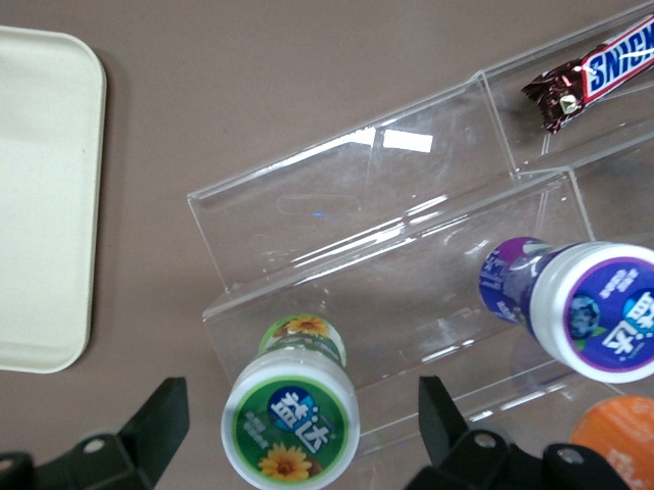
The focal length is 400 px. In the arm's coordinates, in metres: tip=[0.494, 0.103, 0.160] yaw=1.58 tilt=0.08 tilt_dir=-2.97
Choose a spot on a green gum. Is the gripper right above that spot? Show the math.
Green gum: pixel (293, 419)
Going straight down, the gripper lands at: (306, 380)
Error right in the image ≈ -0.005 m
Error up in the image ≈ -0.013 m
Image right, in the arm's axes = (cos(yaw), sin(yaw)) = (cos(1.58), sin(1.58)) = (-0.009, 1.000)
Image up, in the arm's axes = (-sin(yaw), cos(yaw)) = (-1.000, -0.009)
Move = error right · image right + error up · image up = -0.005 · (-0.009, 1.000) + (-0.013) · (-1.000, -0.009) = (0.013, -0.005) m
New position = tip + move = (0.494, 0.103) + (0.013, -0.005) = (0.507, 0.098) m
Length of the move = √(0.013² + (-0.005)²) = 0.014 m
Lined up (within 0.02 m)? 0.014 < 0.02, so yes
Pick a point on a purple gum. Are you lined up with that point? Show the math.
Purple gum: pixel (588, 301)
Going straight down, the gripper lands at: (306, 380)
Error right in the image ≈ 0.108 m
Error up in the image ≈ 0.030 m
Image right, in the arm's axes = (cos(yaw), sin(yaw)) = (cos(1.58), sin(1.58)) = (-0.009, 1.000)
Image up, in the arm's axes = (-sin(yaw), cos(yaw)) = (-1.000, -0.009)
Move = error right · image right + error up · image up = 0.108 · (-0.009, 1.000) + 0.030 · (-1.000, -0.009) = (-0.031, 0.108) m
New position = tip + move = (0.494, 0.103) + (-0.031, 0.108) = (0.463, 0.211) m
Length of the move = √((-0.031)² + 0.108²) = 0.112 m
Lined up (within 0.02 m)? 0.112 ≥ 0.02, so no
